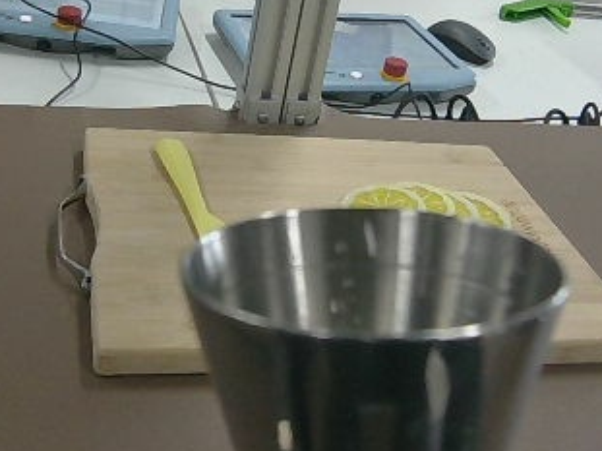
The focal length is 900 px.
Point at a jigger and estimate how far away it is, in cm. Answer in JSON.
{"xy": [374, 341], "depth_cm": 12.7}
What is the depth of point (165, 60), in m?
1.080
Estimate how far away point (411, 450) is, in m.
0.132
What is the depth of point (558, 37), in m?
1.425
